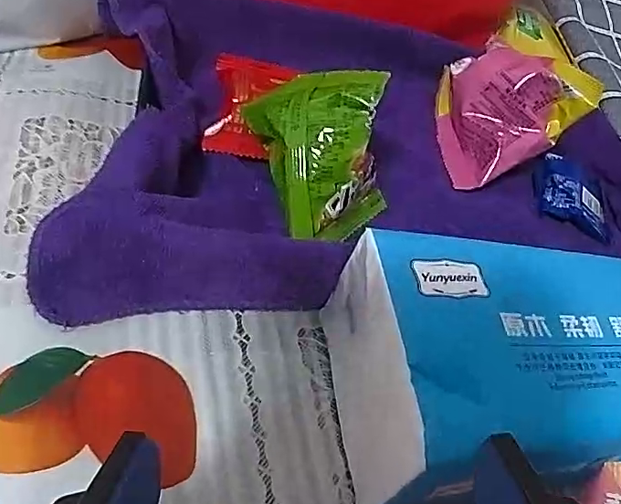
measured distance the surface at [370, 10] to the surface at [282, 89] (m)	0.152
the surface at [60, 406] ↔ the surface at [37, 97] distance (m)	0.177
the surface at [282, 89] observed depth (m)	0.249
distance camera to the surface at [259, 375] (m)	0.210
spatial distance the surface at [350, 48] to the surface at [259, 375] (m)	0.240
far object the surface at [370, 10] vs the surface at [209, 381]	surface at [370, 10]
